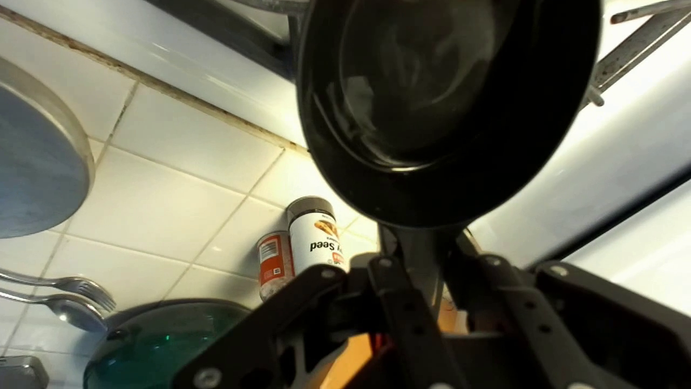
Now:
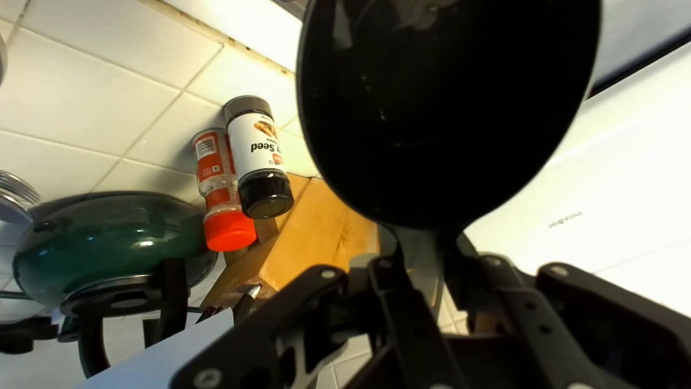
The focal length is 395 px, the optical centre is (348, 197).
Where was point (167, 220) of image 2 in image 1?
hidden
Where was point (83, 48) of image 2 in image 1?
[161, 161]
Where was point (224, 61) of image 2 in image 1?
[286, 164]
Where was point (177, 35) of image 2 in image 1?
[243, 143]
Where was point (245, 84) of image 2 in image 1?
[307, 185]
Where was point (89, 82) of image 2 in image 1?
[165, 192]
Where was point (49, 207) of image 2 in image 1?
[124, 315]
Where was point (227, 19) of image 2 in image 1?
[288, 124]
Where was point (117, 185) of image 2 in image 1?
[186, 292]
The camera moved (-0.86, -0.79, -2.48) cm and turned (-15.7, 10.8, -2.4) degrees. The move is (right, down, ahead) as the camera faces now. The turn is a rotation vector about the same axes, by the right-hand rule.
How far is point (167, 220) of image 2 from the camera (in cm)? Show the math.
Same point in image 1: hidden, so can't triangulate
Depth by eye ≈ 42.6 cm
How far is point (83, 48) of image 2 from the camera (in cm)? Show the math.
Same point in image 1: (161, 161)
Lens distortion: small
Without the rotation = (161, 161) rotated by (15.7, -10.8, 2.4) degrees = (45, 22)
Disparity in x = 45 − 83 = -38 px
Pixels from centre = 45 − 348 = -303 px
Depth = (focal length × move right − pixels from centre × move ahead) ÷ disparity = (395 × (-0.86) − (-303) × (-2.48)) ÷ (-38) = (-339.7 − 751.44) ÷ (-38) = -1091.14 ÷ (-38) = 28.7 cm
